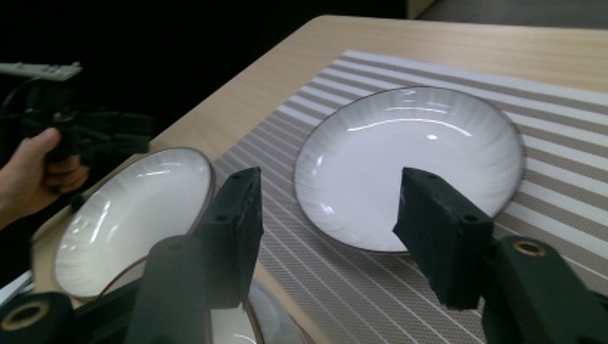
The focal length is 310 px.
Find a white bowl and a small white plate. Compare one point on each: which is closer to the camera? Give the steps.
White bowl: at (144, 208), depth ≈ 36.9 cm
Small white plate: at (432, 129), depth ≈ 29.3 cm
Comparison: 29.3 < 36.9
Closer: small white plate
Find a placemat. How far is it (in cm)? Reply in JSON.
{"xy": [362, 291], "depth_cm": 22.5}
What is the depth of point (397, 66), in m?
0.40
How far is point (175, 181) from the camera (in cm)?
37.1
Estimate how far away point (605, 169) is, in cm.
22.2
